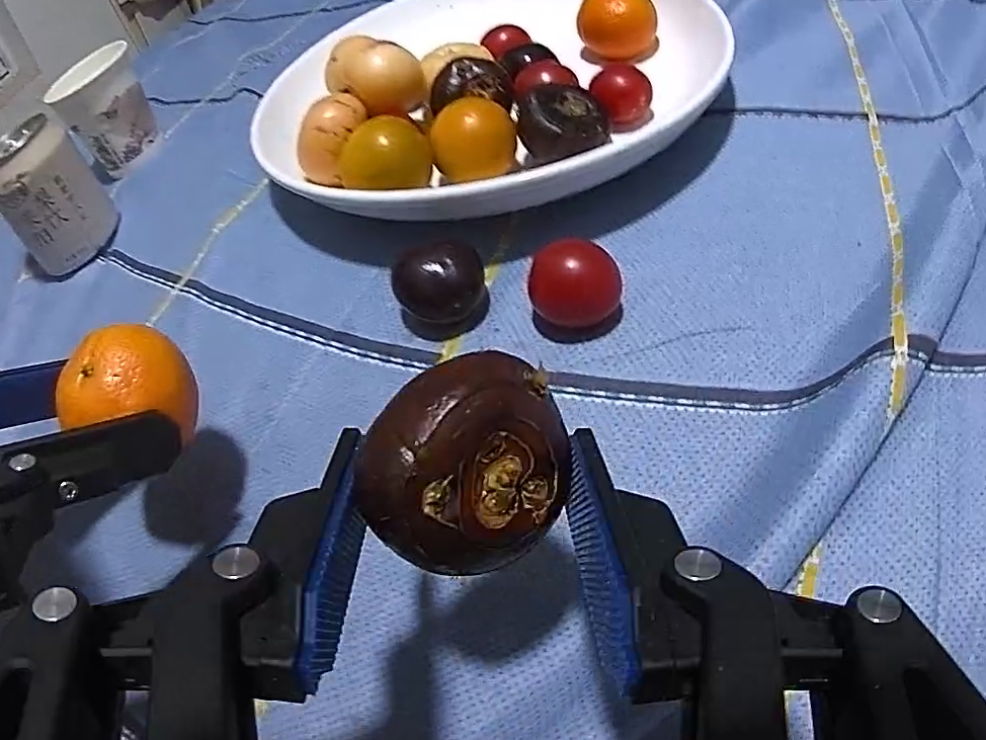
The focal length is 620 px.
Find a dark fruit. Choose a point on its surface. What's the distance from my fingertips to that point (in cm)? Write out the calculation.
Where the fingertips would meet: pixel (475, 461), depth ~ 12.9 cm
Dark fruit: pixel (464, 476), depth ~ 10.1 cm
Ahead = object depth - fingertip depth = 10.1 - 12.9 = -2.8 cm
Right of the fingertips ~ -0.2 cm
Down from the fingertips ~ -0.5 cm
Distance = sqrt(ahead**2 + right**2 + down**2) = sqrt((-2.8)**2 + (-0.2)**2 + (-0.5)**2) = 2.9 cm
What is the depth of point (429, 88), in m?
0.28
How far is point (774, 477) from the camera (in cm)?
15.3
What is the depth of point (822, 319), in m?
0.19
